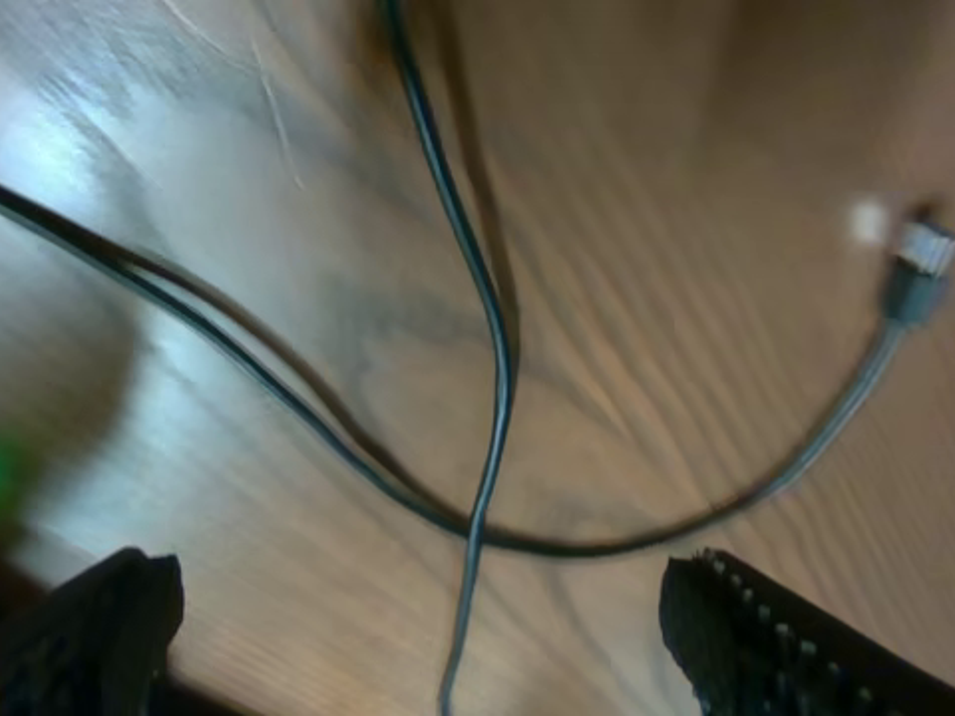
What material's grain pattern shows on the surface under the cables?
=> Wood
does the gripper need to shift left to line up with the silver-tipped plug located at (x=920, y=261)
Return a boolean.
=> false
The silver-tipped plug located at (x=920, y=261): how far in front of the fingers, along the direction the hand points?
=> 11.7 cm
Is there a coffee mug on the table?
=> No, there isn't one.
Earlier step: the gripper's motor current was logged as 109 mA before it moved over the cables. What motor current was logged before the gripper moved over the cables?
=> The logged motor current was 109 mA.
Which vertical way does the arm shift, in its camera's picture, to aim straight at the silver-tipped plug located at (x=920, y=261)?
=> up
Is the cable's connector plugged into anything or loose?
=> The connector is loose and not plugged into anything.
